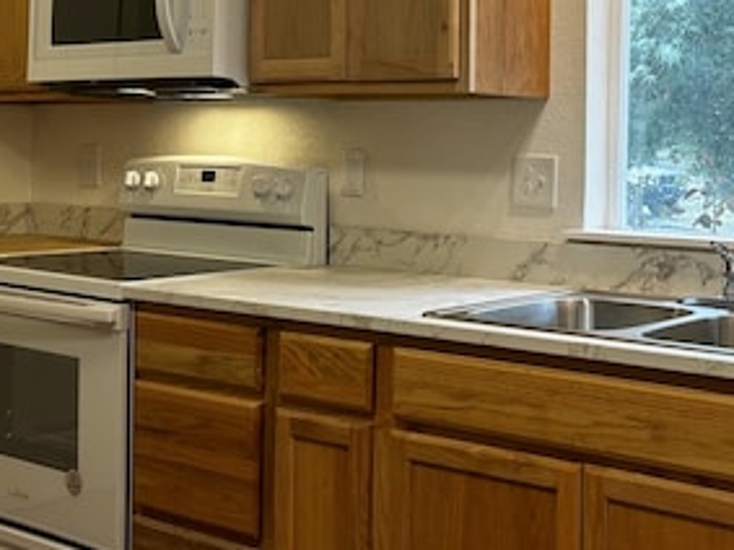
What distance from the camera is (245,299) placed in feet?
8.54

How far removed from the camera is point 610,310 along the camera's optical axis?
2.62 m

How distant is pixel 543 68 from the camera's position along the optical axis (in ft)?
9.26

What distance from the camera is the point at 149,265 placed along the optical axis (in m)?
3.34

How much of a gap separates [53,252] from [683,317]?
1.84 m

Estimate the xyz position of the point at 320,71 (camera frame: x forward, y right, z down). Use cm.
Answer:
(287, -10, -46)

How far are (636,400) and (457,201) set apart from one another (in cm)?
114

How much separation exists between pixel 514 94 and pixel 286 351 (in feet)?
2.50

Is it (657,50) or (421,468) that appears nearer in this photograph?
(421,468)

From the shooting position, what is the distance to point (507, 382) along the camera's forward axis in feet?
7.10

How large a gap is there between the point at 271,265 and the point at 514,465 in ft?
4.13

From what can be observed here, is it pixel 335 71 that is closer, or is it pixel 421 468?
pixel 421 468

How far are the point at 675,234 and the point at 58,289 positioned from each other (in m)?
1.38

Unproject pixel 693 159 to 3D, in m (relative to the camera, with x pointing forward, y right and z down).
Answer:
(2.73, 0.72, -0.25)

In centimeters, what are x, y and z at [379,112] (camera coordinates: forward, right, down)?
(319, 3, -40)

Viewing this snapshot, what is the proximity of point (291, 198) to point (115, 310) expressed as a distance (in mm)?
615

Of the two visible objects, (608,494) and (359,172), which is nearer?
(608,494)

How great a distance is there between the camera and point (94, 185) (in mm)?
4043

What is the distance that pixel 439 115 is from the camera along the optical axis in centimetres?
307

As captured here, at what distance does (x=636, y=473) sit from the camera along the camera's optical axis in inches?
79.4

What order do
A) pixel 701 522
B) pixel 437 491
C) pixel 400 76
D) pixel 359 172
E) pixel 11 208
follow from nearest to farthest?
pixel 701 522, pixel 437 491, pixel 400 76, pixel 359 172, pixel 11 208

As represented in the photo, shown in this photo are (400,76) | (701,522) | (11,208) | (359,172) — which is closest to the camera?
(701,522)

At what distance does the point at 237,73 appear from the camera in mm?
3045
